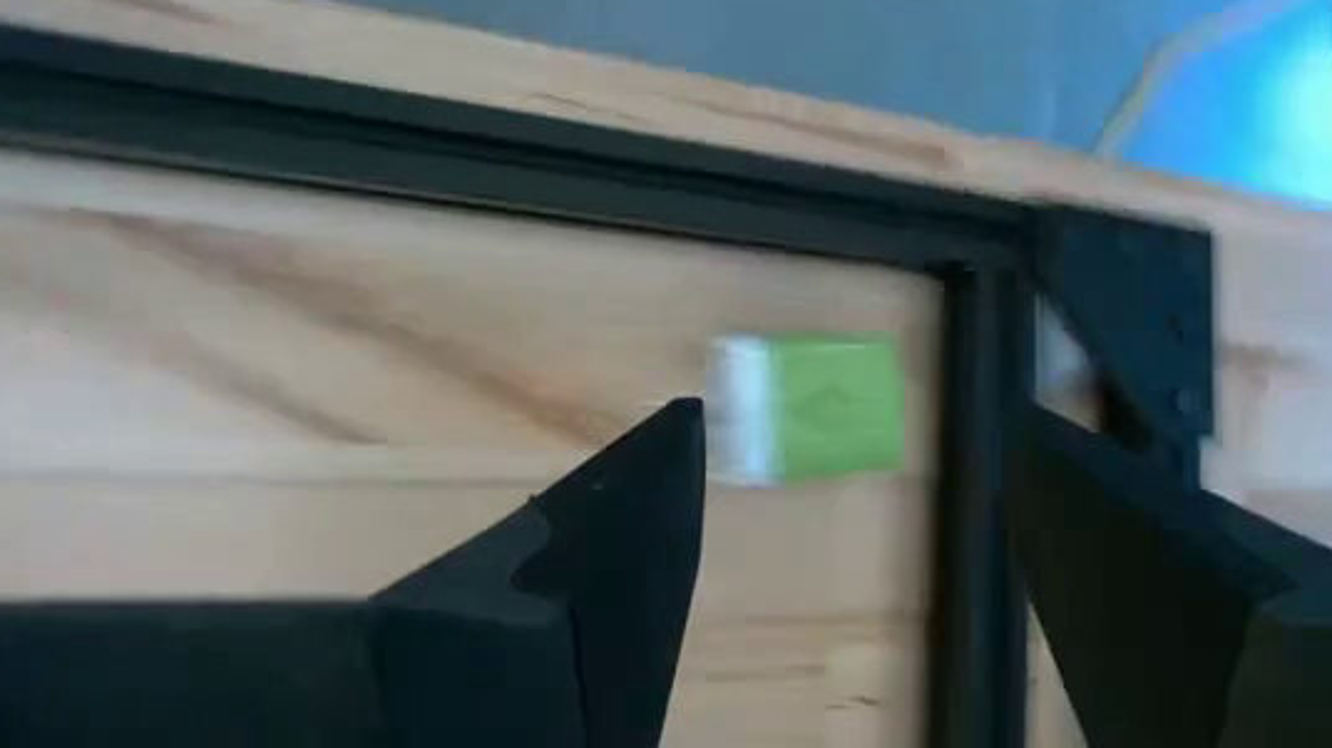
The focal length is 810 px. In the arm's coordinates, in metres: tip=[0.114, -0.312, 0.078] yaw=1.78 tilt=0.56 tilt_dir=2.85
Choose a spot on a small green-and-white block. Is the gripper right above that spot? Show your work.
Small green-and-white block: pixel (811, 406)
Spot straight below the gripper: (713, 417)
Offset right in the image ≈ 0.025 m
Offset up in the image ≈ 0.003 m
Image right, in the arm's axes = (cos(yaw), sin(yaw)) = (cos(1.78), sin(1.78)) = (-0.208, 0.978)
Image up, in the arm's axes = (-sin(yaw), cos(yaw)) = (-0.978, -0.208)
Move = offset right × image right + offset up × image up = 0.025 × (-0.208, 0.978) + 0.003 × (-0.978, -0.208) = (-0.008, 0.024) m
New position = tip + move = (0.114, -0.312) + (-0.008, 0.024) = (0.106, -0.288) m
Distance to move = √((-0.008)² + 0.024²) = 0.025 m
Lined up (within 0.02 m)? 0.025 ≥ 0.02, so no
